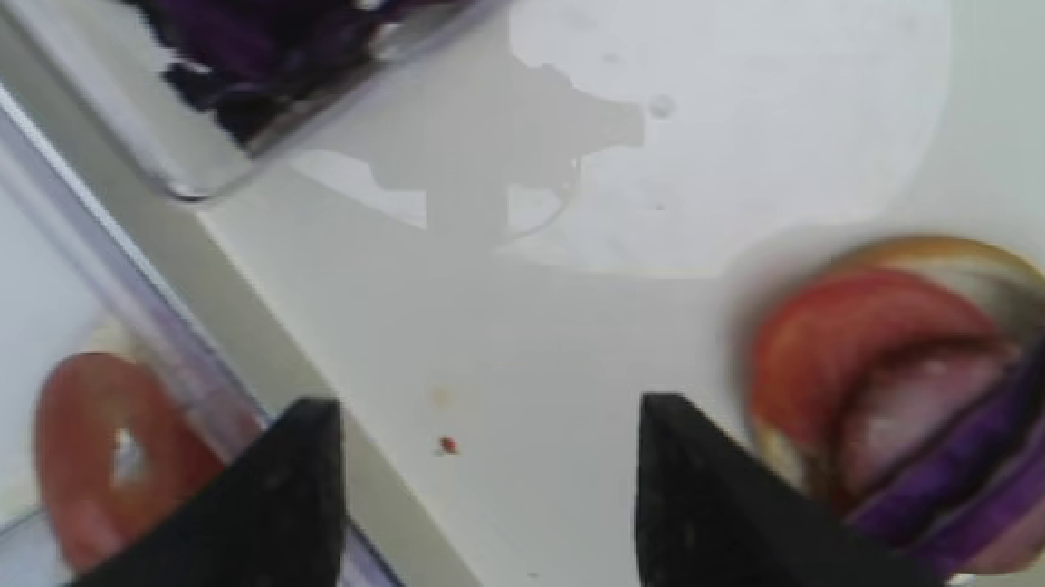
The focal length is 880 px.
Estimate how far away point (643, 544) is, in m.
0.116
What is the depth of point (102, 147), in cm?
21.5
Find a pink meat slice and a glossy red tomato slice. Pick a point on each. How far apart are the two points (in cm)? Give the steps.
Pink meat slice: at (911, 395), depth ≈ 21.4 cm
Glossy red tomato slice: at (124, 459), depth ≈ 20.7 cm
Offset across the image ≈ 18.6 cm
Depth offset = 21.4 − 20.7 = 0.7 cm
Distance = √(offset across the image² + depth offset²) = √(18.6² + 0.7²) = 18.6 cm
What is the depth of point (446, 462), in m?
0.254
